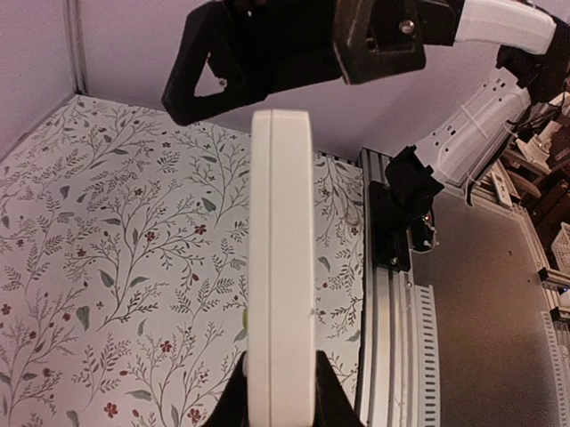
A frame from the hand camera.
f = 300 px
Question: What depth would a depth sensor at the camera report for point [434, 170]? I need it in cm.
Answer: roughly 39.4 centimeters

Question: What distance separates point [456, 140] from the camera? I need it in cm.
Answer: roughly 37.1 centimeters

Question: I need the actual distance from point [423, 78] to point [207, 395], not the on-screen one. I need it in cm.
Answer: roughly 65.6 centimeters

